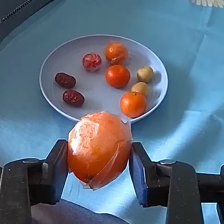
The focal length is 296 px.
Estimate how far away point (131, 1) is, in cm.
66.3
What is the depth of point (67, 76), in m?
0.46
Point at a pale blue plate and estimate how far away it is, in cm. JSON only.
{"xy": [52, 87], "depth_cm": 46.0}
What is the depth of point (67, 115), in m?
0.41
